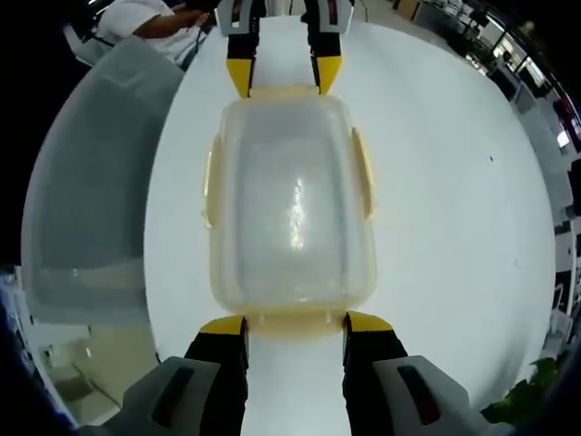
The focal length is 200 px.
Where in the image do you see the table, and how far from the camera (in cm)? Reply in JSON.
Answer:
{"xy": [448, 188], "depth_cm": 20.4}

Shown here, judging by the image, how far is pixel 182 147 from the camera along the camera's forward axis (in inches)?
8.78

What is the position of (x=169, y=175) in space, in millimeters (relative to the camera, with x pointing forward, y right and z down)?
(215, -157, -55)

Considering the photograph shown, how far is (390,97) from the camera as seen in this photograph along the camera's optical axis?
0.781 ft

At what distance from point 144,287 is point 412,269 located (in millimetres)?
331

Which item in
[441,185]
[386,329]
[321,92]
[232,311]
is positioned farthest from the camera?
[441,185]

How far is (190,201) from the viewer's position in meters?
0.207

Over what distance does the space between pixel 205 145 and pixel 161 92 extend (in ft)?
0.635

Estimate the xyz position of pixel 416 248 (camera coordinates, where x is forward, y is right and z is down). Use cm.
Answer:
(18.9, 14.3, 3.5)

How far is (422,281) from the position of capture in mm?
180

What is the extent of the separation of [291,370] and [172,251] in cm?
19.0

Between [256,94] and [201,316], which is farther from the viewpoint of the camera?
[256,94]

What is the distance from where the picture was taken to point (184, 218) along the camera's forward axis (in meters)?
0.203

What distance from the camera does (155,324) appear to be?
0.175 m

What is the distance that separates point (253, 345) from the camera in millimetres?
172

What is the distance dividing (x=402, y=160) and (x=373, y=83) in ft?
0.499

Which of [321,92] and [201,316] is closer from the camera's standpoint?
[321,92]

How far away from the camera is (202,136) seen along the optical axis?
0.225m
